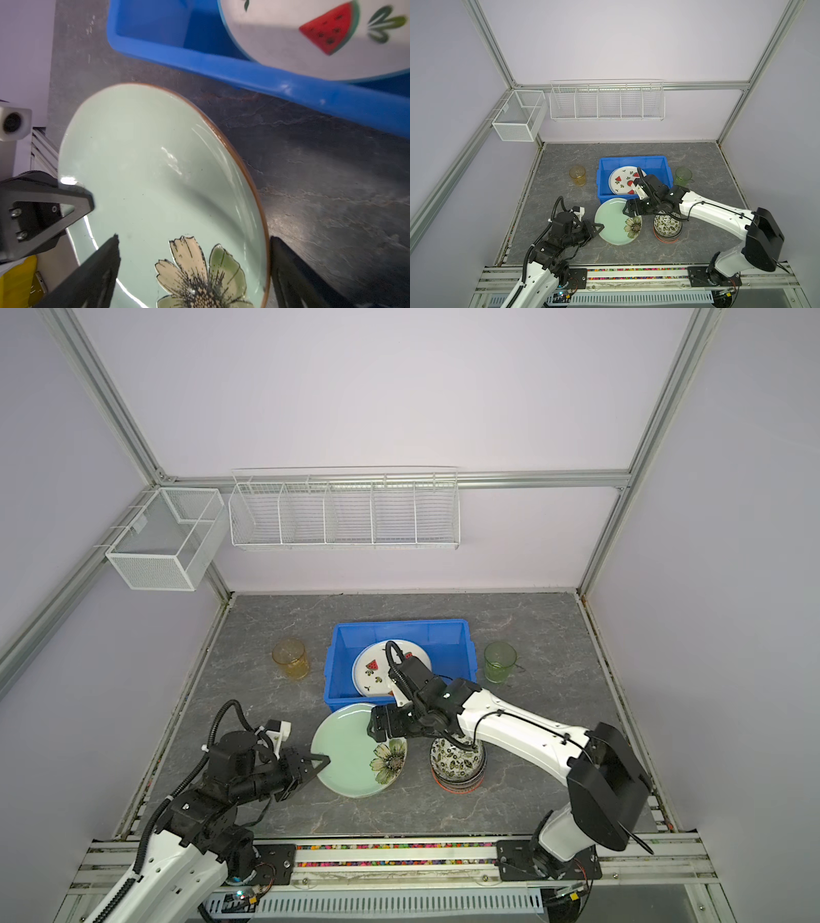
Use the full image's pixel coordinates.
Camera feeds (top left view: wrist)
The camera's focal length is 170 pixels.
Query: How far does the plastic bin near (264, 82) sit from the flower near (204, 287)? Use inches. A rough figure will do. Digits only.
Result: 5
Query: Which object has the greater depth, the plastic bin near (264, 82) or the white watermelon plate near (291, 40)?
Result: white watermelon plate
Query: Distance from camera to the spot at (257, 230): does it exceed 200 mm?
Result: Nope.
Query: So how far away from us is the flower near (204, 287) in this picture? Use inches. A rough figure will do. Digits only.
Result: 5
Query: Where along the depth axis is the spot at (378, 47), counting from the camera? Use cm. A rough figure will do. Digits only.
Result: 12
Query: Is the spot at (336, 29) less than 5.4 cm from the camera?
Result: Nope.
